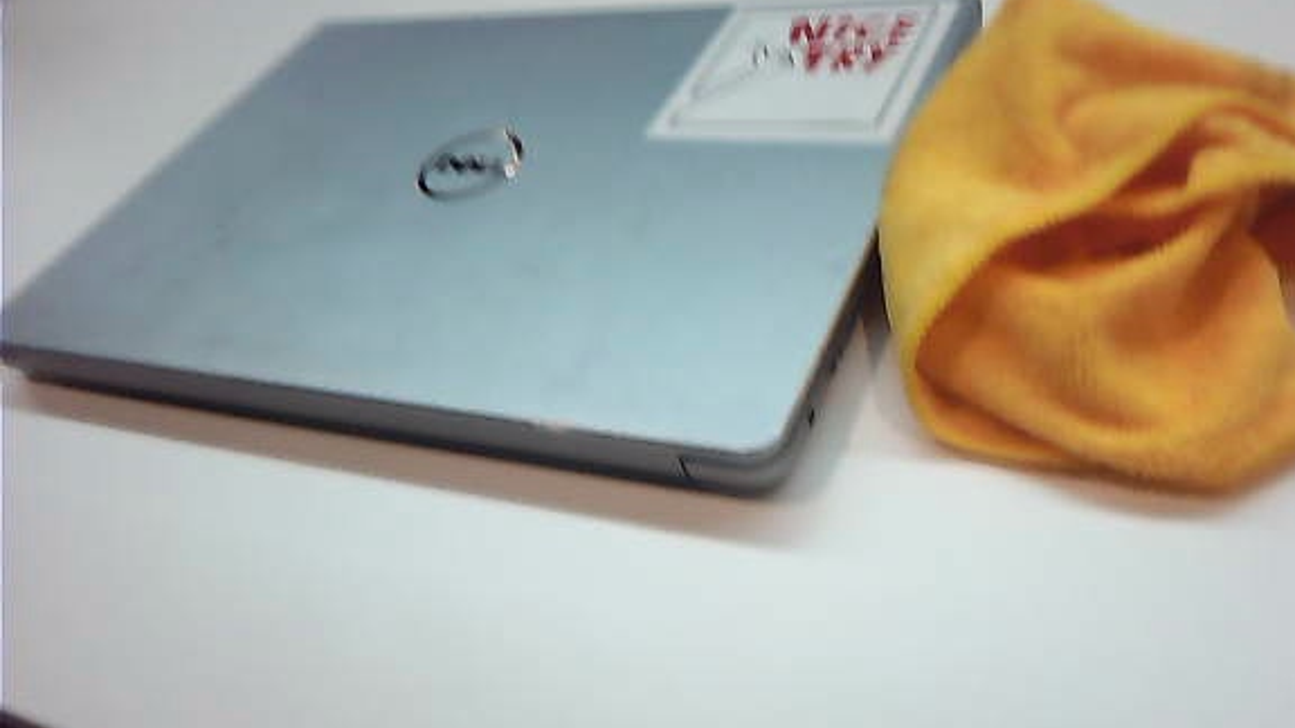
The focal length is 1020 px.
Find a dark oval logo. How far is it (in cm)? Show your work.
Location: (477, 160)
Edge pixels: (418, 188), (520, 141)
Size in pixels = sqrt((520 - 418)**2 + (188 - 141)**2) = 112 px
Physical size ~ 4.1 cm
Depth = focal length * physical size / size in pixels = 1020 * 4.1 / 112 = 37.3 cm
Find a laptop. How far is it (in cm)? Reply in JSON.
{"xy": [572, 239], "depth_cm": 33.0}
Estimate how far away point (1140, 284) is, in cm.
23.9
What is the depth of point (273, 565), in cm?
29.4
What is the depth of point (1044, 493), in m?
0.248
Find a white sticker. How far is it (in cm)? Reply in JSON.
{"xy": [832, 70], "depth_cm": 36.0}
